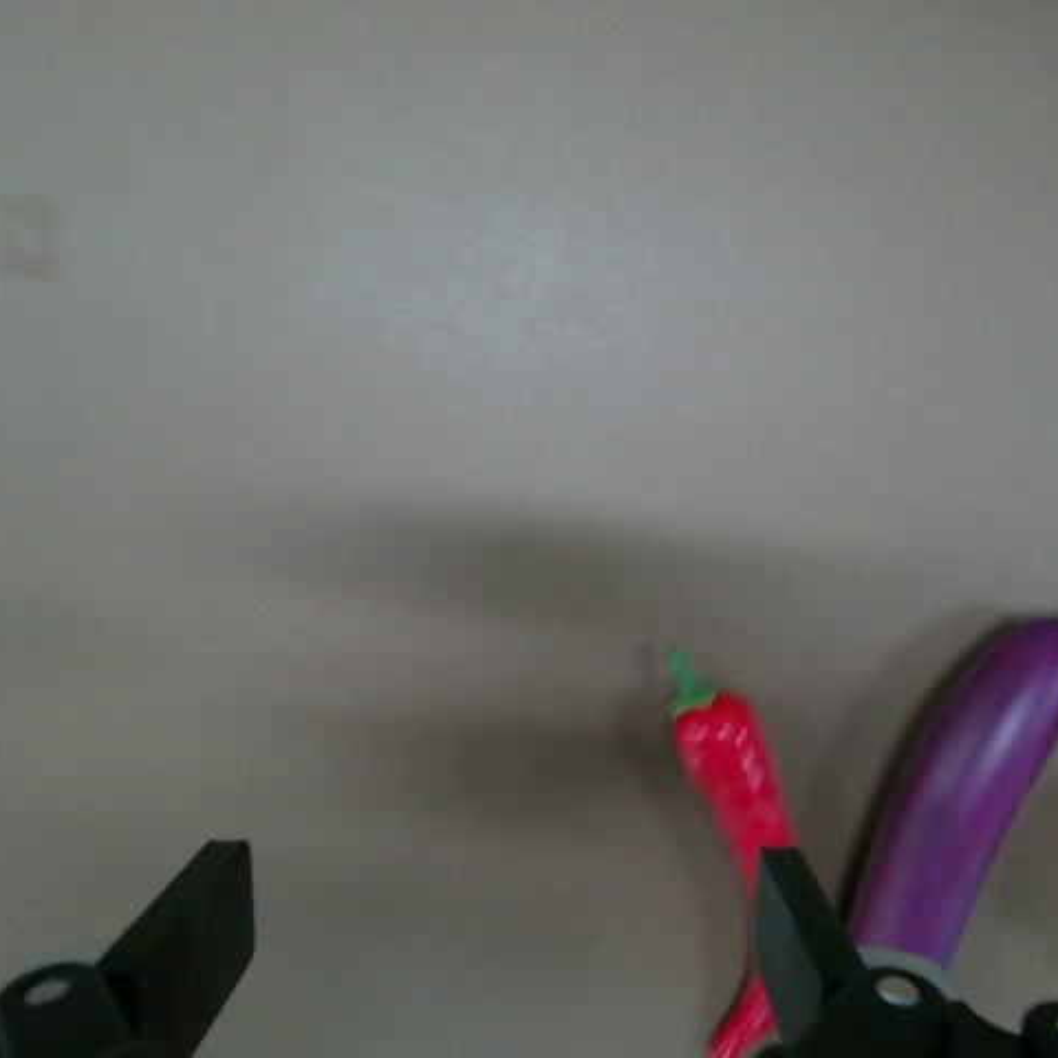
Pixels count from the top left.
What length does the purple eggplant located at (977,761) have? Give it in cm. Number only.
=> 13.4
What is the distance between the camera and the red chili pepper located at (721,748)? Give it in cm. Number only.
=> 31.2
Looking at this photo, what's the depth of the purple eggplant located at (977,761)? Give it in cm. Number only.
=> 29.5
